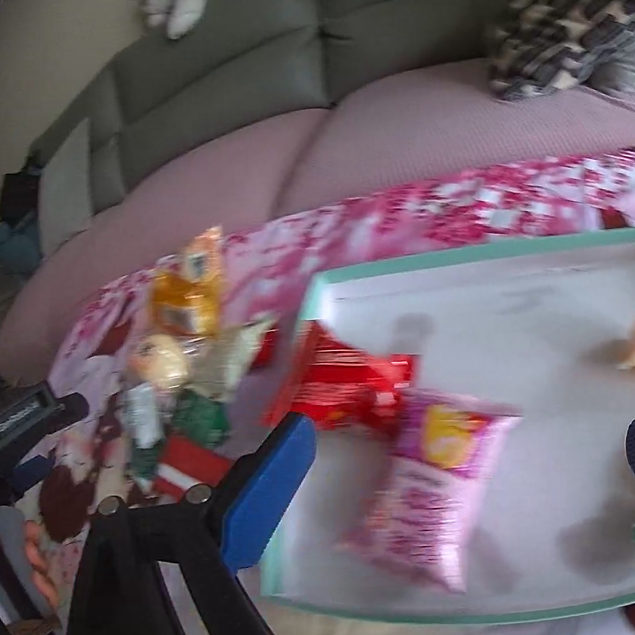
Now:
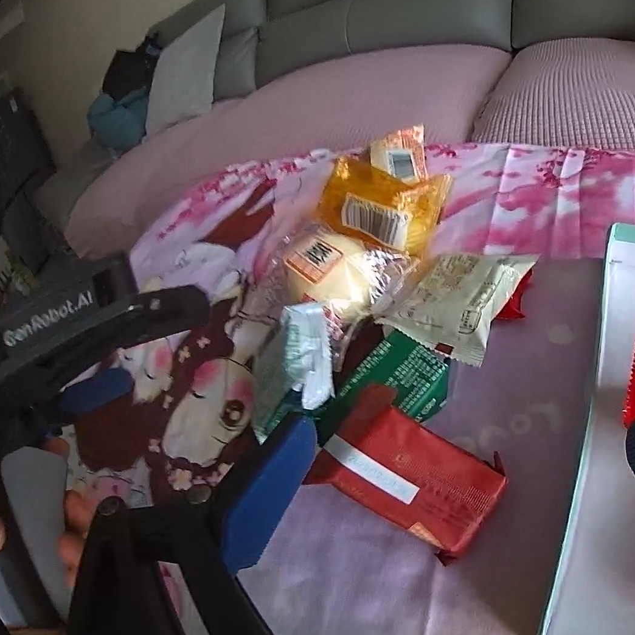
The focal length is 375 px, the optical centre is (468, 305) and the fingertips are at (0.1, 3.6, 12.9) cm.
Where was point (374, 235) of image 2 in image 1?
[181, 327]
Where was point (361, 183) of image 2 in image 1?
[168, 292]
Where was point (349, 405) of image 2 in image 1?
[172, 445]
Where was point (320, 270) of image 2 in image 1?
[145, 363]
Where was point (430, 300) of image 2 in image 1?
[208, 366]
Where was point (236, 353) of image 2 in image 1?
[124, 431]
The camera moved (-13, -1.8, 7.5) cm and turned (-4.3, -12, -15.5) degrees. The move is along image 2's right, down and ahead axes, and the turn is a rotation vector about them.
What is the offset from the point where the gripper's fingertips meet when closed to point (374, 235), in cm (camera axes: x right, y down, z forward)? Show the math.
Match in image 1: (181, 327)
Lens distortion: too large to triangulate
Depth ~ 23.7 cm
Right of the camera ~ -6.1 cm
Down from the camera ~ -4.6 cm
Offset = (right, down, depth) - fingertips = (-6.1, -4.6, 23.7) - (0.1, 3.6, 12.9) = (-6.2, -8.2, 10.8) cm
Between the fingers? no
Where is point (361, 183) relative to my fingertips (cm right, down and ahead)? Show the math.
Match in image 1: (168, 292)
Lens distortion: too large to triangulate
Depth ~ 23.8 cm
Right of the camera ~ -7.3 cm
Down from the camera ~ -8.3 cm
Offset = (right, down, depth) - fingertips = (-7.3, -8.3, 23.8) - (0.1, 3.6, 12.9) = (-7.4, -11.9, 10.9) cm
Between the fingers? no
